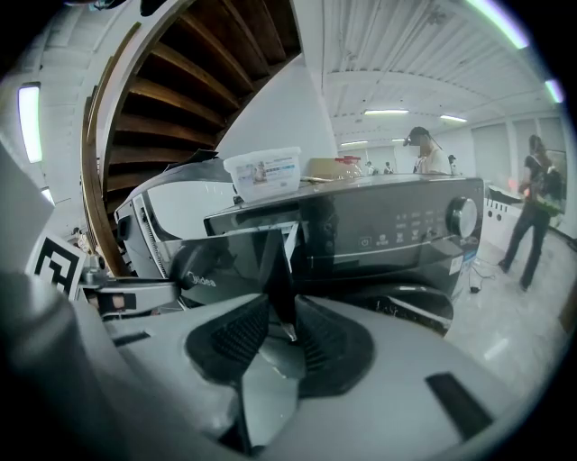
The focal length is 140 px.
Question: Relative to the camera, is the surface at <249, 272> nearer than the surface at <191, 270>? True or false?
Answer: True

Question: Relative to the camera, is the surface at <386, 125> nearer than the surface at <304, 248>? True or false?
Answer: False

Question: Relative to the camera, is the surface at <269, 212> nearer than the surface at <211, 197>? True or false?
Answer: True

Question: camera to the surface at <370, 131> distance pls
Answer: Approximately 132.0 inches

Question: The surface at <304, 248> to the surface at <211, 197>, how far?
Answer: Approximately 17.0 inches

